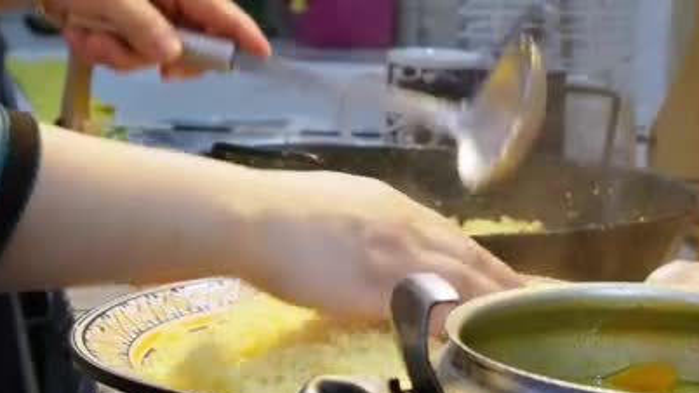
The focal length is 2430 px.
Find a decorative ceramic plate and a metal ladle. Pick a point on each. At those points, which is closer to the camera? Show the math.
Decorative ceramic plate: pixel (138, 345), depth ≈ 138.3 cm
Metal ladle: pixel (465, 120), depth ≈ 174.2 cm
Compare the depths: 138.3 < 174.2
Closer to the camera: decorative ceramic plate
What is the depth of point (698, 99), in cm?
208.1
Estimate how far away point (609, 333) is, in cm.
109.7
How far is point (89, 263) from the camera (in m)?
1.22
